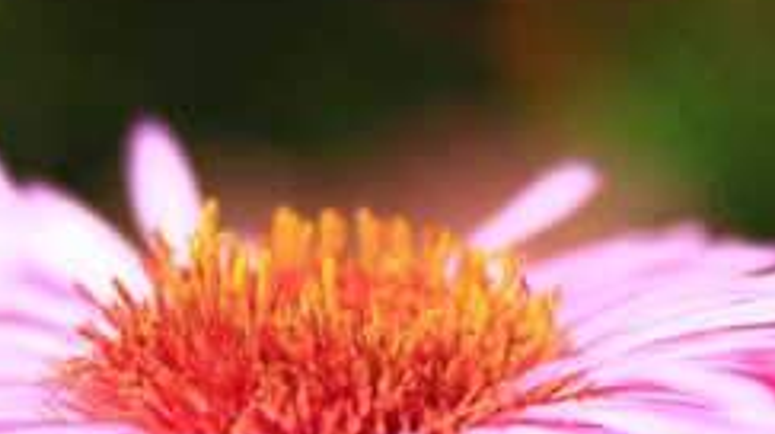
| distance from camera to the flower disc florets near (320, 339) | 5.5 inches. |
